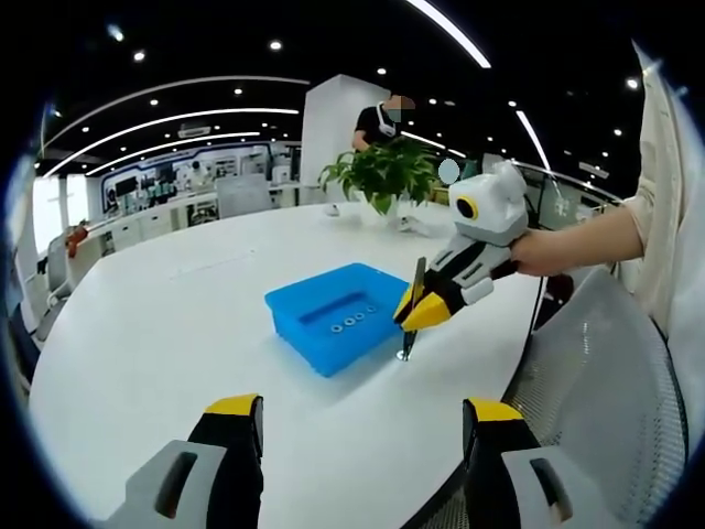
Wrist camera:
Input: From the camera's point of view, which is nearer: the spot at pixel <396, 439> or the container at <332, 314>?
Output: Between the container at <332, 314> and the spot at pixel <396, 439>, the nearer to the camera turns out to be the spot at pixel <396, 439>.
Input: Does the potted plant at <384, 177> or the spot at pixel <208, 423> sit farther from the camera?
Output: Comparing the spot at pixel <208, 423> and the potted plant at <384, 177>, the more distant object is the potted plant at <384, 177>.
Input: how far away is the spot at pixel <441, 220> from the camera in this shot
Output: Judging by eye, the spot at pixel <441, 220> is 1.061m from the camera.
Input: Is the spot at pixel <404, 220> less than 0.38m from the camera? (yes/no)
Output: no
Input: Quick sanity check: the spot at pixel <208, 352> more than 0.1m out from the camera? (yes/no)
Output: yes
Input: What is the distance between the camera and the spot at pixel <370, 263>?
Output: Looking through the camera, the spot at pixel <370, 263> is about 0.508m away.
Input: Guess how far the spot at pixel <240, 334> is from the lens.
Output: The distance between the lens and the spot at pixel <240, 334> is 0.273m.
